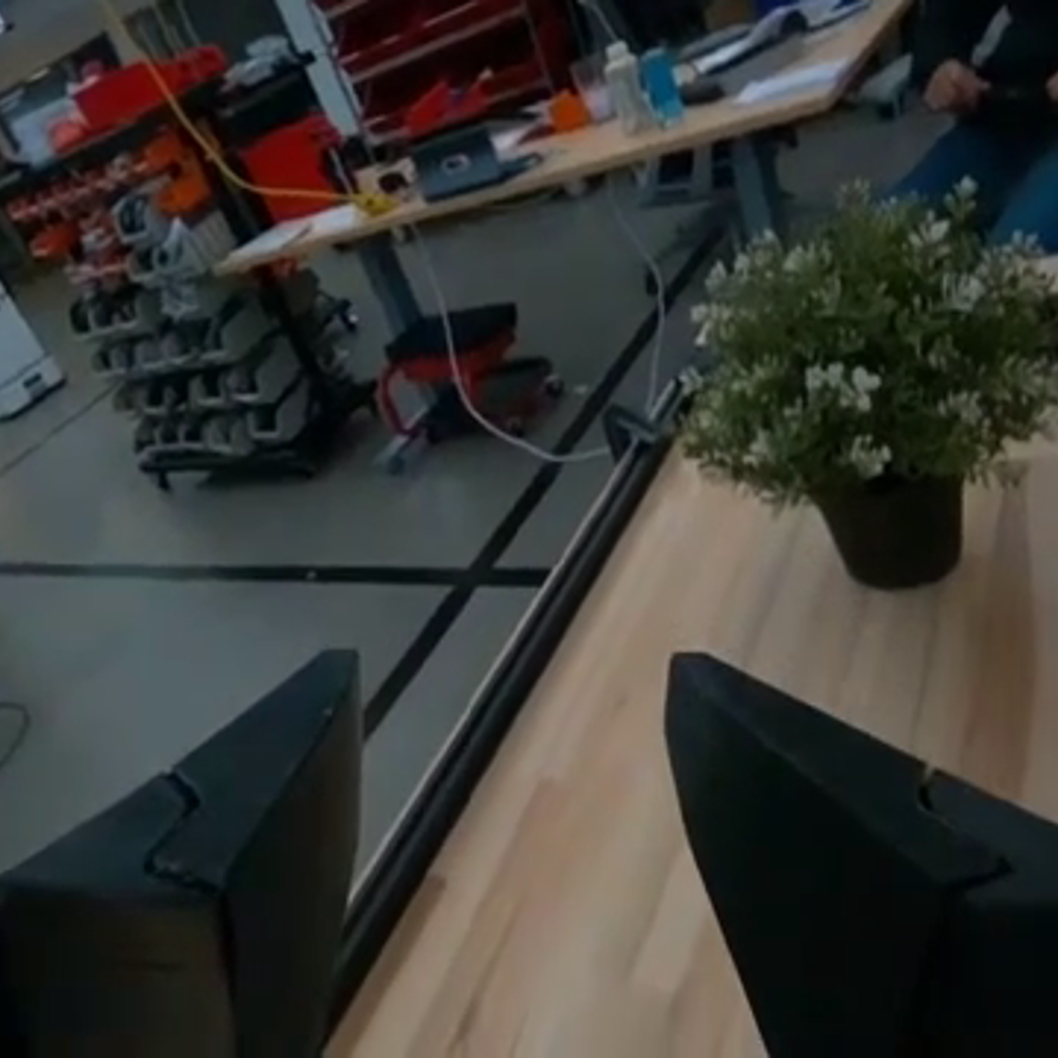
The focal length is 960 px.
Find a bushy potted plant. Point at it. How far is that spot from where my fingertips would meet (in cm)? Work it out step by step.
Where the fingertips would meet: at (518, 704), depth ≈ 11.0 cm
Bushy potted plant: at (877, 327), depth ≈ 45.7 cm
Ahead = object depth - fingertip depth = 45.7 - 11.0 = 34.7 cm
Right of the fingertips ≈ 20.6 cm
Down from the fingertips ≈ -12.1 cm
Distance = sqrt(ahead^2 + right^2 + down^2) = sqrt(34.7^2 + 20.6^2 + (-12.1)^2) = 42.1 cm
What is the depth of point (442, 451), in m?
3.246
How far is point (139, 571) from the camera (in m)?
3.468
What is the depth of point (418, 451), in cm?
332.3
